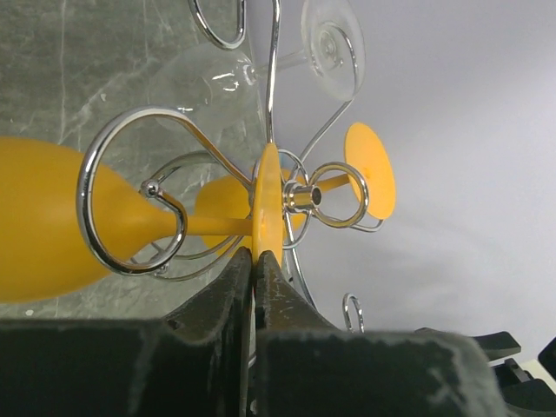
(1) Under 200 mm from the camera, the spot at (260,299)? Answer yes or no.
Solution: yes
(2) Quick one: depth of the spot at (124,109)? A rough figure will do.
Solution: ~492 mm
(3) Given 200 mm, is the spot at (67,69) nearer the camera than that? Answer yes or no.
Solution: no
(4) Could you estimate how far the spot at (505,100) is from the camera? A rough figure will do.
Solution: ~575 mm
(5) Estimate how far the spot at (505,100) lies from the spot at (124,109) in the physical scene. A rough figure will do.
Solution: ~558 mm
